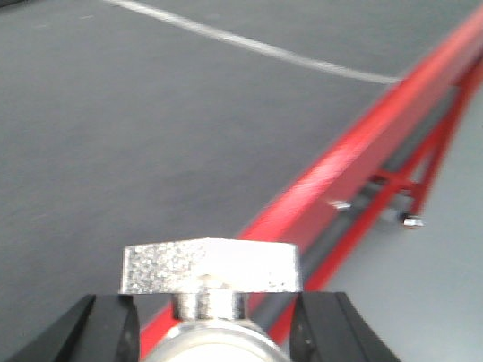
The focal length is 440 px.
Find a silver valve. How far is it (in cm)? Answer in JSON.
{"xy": [210, 268], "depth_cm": 11.1}
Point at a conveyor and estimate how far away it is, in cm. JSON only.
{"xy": [65, 143], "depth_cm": 59.6}
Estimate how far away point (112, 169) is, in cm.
54.7
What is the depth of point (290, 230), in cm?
46.4
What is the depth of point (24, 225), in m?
0.475
